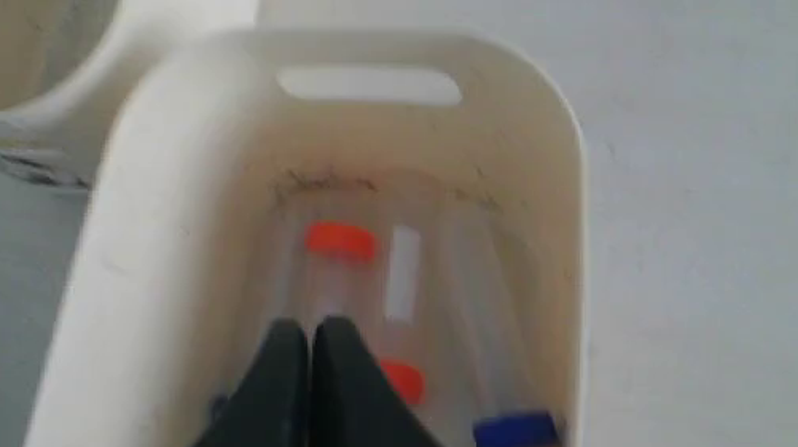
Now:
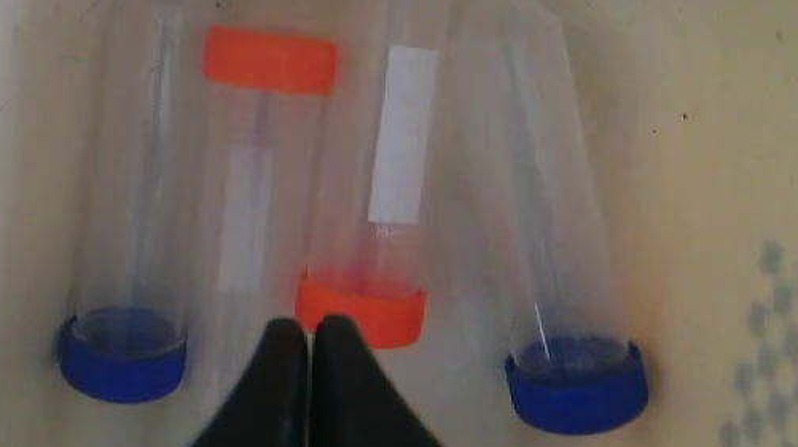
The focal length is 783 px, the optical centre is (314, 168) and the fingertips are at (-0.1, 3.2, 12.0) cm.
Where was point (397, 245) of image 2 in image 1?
[402, 334]
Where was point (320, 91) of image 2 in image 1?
[363, 257]
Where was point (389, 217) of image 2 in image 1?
[395, 315]
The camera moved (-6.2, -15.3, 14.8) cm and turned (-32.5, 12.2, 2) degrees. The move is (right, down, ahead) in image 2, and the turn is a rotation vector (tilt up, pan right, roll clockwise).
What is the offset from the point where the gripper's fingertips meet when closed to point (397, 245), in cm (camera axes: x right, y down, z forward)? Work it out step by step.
Same point in image 1: (402, 334)
Lens distortion: small
Corrected for the turn = (402, 334) rotated by (32.5, -12.2, -2) degrees = (228, -127)
Shift in y = -127 − 245 = -372 px
Pixels from centre = -127 − 168 = -295 px
Depth = (focal length × move down − pixels from centre × move ahead) ÷ shift = (783 × (-15.3) − (-295) × 14.8) ÷ (-372) = (-11979.9 − (-4366)) ÷ (-372) = -7613.9 ÷ (-372) = 20.5 cm
Right of the camera = (x − centre x) × depth ÷ focal length = (397 − 314) × 20.5 ÷ 783 = 2.2 cm
Down from the camera = (y − centre y) × depth ÷ focal length = (245 − 168) × 20.5 ÷ 783 = 2.0 cm
From the fingertips = (right, down, depth) − fingertips = (2.2, 2.0, 20.5) − (-0.1, 3.2, 12.0) = (2.3, -1.2, 8.5) cm
If I closed now, would that point be between the fingertips? no
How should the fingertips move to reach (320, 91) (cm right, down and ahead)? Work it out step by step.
Same point in image 1: (363, 257)
Lens distortion: small
Corrected for the turn = (363, 257) rotated by (32.5, -12.2, -2) degrees = (181, -216)
Shift in y = -216 − 91 = -307 px
Pixels from centre = -216 − 168 = -384 px
Depth = (focal length × move down − pixels from centre × move ahead) ÷ shift = (783 × (-15.3) − (-384) × 14.8) ÷ (-307) = (-11979.9 − (-5683.2)) ÷ (-307) = -6296.7 ÷ (-307) = 20.5 cm
Right of the camera = (x − centre x) × depth ÷ focal length = (320 − 314) × 20.5 ÷ 783 = 0.2 cm
Down from the camera = (y − centre y) × depth ÷ focal length = (91 − 168) × 20.5 ÷ 783 = -2.0 cm
From the fingertips = (right, down, depth) − fingertips = (0.2, -2.0, 20.5) − (-0.1, 3.2, 12.0) = (0.3, -5.2, 8.5) cm
If I closed now, would that point be between the fingertips? no
